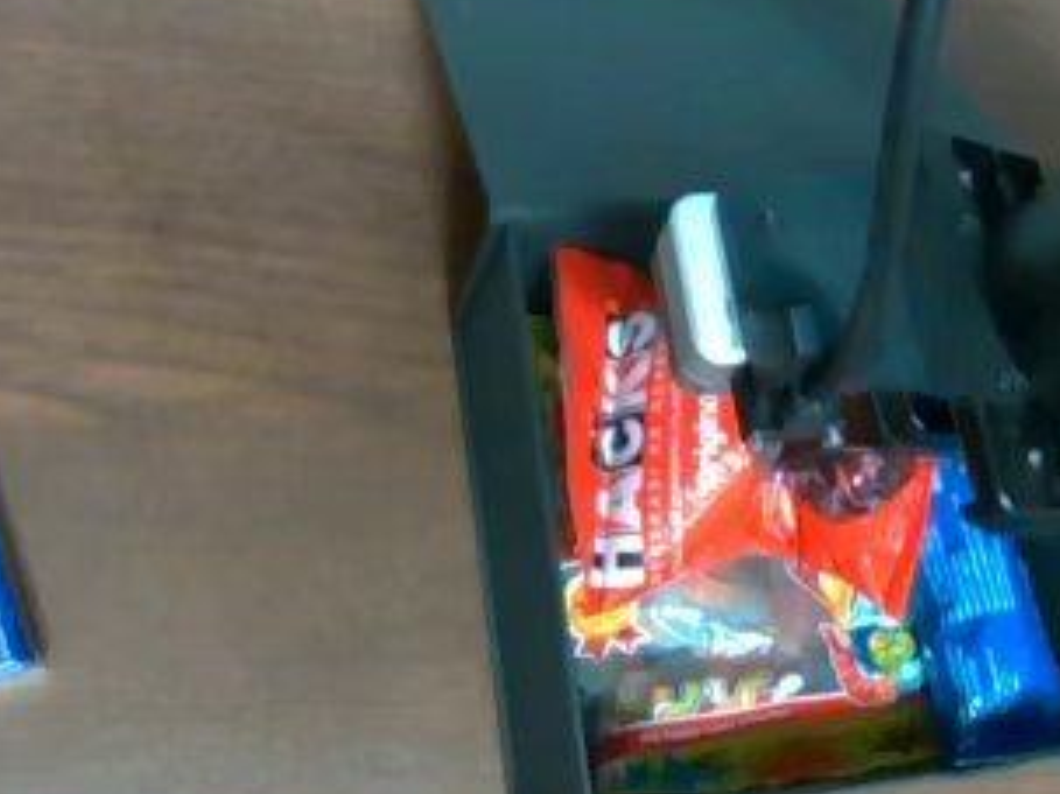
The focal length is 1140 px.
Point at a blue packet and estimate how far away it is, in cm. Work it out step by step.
Location: (995, 673)
Edges: (938, 479), (1017, 755)
Span in pixels = √((1017 - 938)² + (755 - 479)²) = 287 px
True span ≈ 9.5 cm
Depth = focal length · true span / span in pixels = 1140 · 9.5 / 287 = 37.7 cm
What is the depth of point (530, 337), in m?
0.340
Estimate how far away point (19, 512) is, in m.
0.366
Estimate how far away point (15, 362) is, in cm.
37.6
